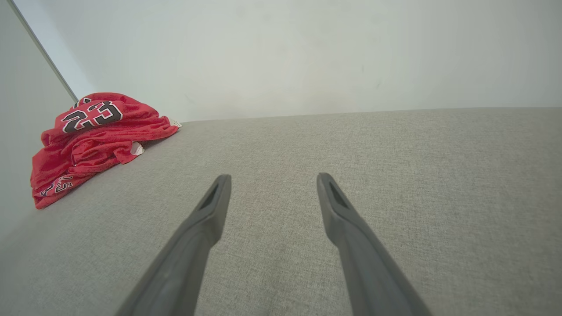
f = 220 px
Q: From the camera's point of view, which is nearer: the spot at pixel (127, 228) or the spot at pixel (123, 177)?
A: spot at pixel (127, 228)
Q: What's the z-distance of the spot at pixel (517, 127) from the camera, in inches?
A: 8.7
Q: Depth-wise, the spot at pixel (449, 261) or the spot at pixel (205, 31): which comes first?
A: spot at pixel (449, 261)
